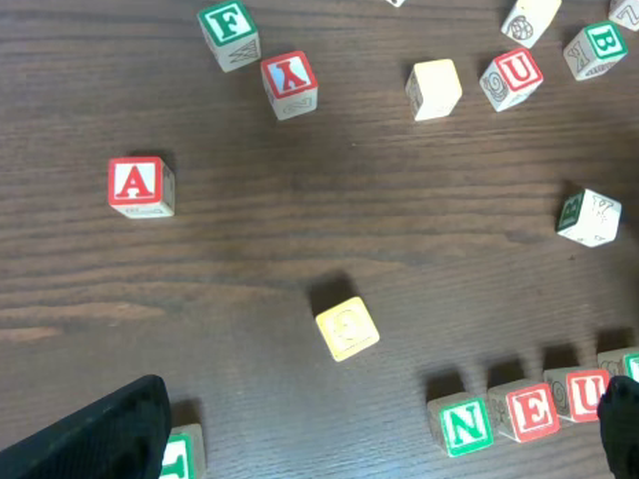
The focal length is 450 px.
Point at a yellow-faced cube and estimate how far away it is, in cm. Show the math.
Pixel: (348, 331)
Endpoints: (336, 305), (359, 351)
Apparent size = √((359 − 336)² + (351 − 305)²) = 51 px
Physical size ≈ 3.0 cm
Distance from the camera = focal length × physical size ÷ apparent size = 450 × 3.0 ÷ 51 = 26.5 cm
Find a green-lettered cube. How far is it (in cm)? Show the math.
Pixel: (230, 29)
Endpoints: (207, 44), (255, 25)
Apparent size = √((255 − 207)² + (44 − 25)²) = 52 px
Physical size ≈ 3.4 cm
Distance from the camera = focal length × physical size ÷ apparent size = 450 × 3.4 ÷ 52 = 29.4 cm
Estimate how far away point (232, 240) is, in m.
0.30
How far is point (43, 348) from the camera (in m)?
0.27
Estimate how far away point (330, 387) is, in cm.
29.0
